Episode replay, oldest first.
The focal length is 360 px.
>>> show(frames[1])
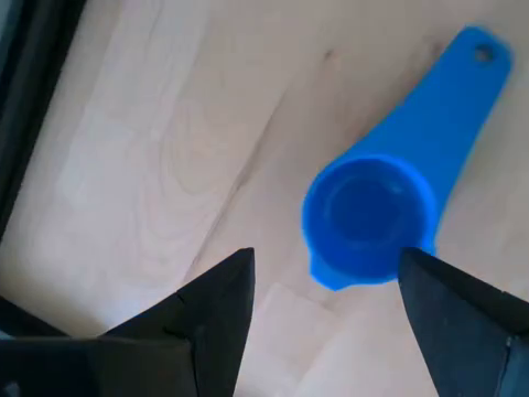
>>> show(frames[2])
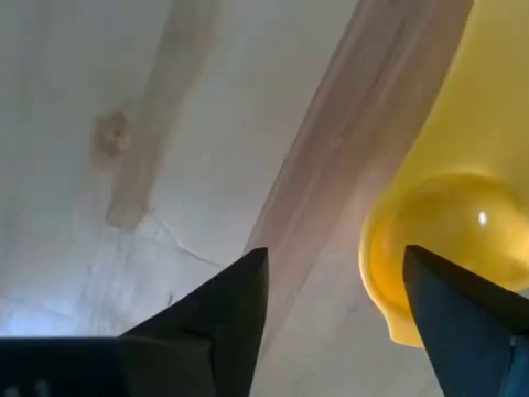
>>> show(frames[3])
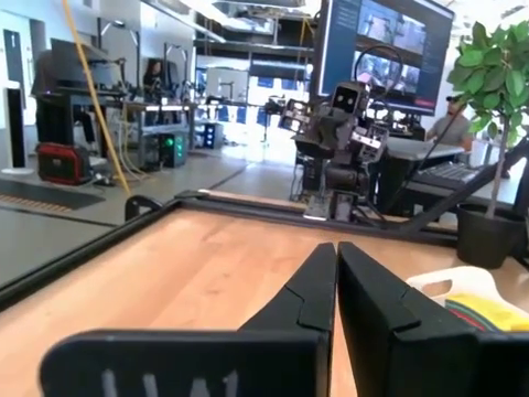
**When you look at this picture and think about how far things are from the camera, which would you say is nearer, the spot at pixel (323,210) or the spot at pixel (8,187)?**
the spot at pixel (323,210)

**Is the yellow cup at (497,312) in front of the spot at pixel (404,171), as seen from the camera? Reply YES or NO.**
YES

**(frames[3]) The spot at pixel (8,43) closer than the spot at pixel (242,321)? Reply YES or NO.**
NO

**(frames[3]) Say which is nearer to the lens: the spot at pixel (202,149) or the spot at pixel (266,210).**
the spot at pixel (266,210)

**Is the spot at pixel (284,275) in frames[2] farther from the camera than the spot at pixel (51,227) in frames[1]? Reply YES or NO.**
NO

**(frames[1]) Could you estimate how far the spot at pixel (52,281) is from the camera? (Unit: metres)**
~0.245 m

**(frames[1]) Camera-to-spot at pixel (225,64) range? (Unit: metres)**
~0.189 m

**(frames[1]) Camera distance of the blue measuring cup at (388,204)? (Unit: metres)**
~0.165 m

